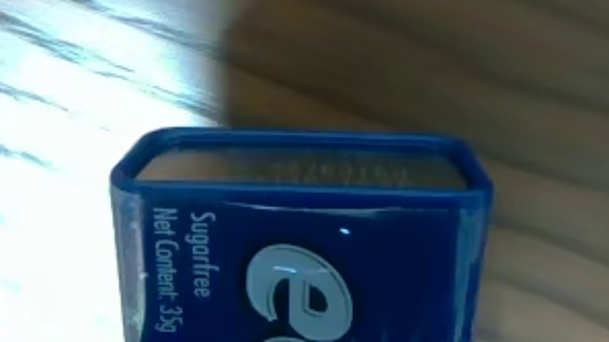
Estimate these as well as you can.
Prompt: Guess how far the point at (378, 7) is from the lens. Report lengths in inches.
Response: 3.8 in

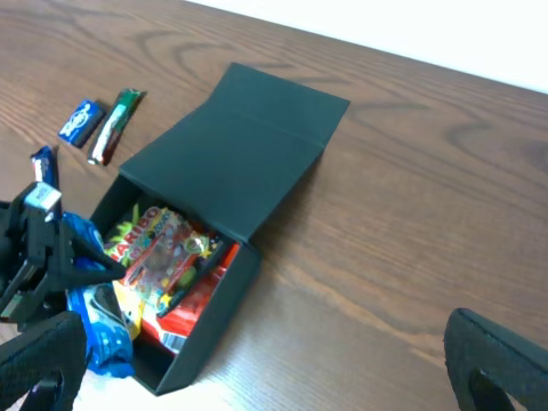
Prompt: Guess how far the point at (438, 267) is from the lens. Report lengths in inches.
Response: 16.7 in

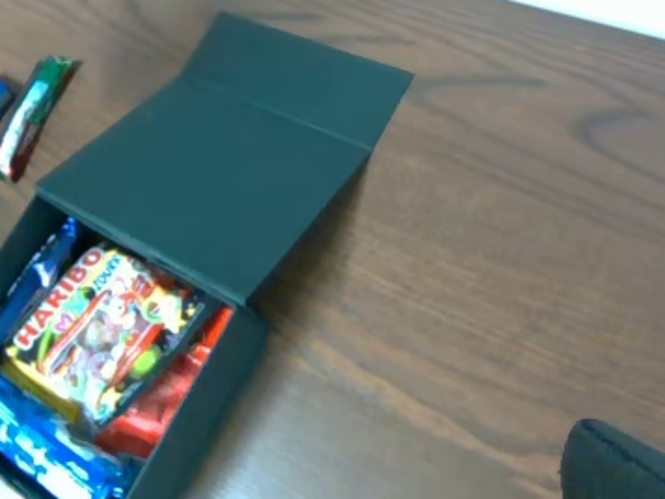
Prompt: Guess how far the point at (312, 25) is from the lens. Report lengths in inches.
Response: 21.7 in

